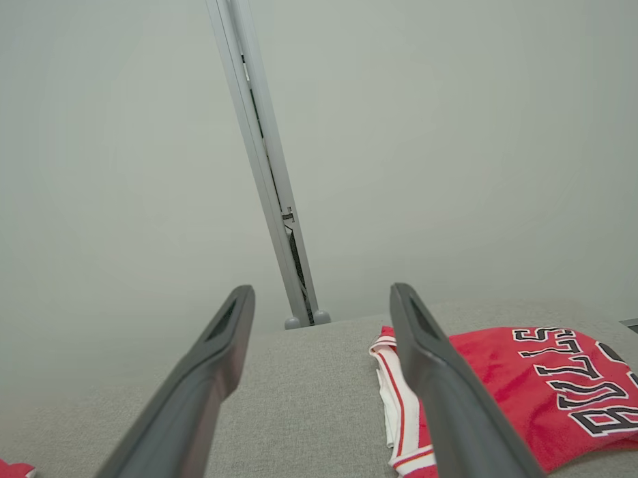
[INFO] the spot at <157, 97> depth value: 68.7 centimeters
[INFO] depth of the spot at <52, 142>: 70.1 centimeters
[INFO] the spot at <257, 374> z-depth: 41.3 centimeters
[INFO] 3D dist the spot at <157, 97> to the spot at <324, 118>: 33.5 centimeters
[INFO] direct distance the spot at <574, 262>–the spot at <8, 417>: 110.6 centimeters
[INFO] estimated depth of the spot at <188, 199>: 73.8 centimeters
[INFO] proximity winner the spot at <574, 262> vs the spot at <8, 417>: The spot at <8, 417>
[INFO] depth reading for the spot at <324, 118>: 70.4 centimeters
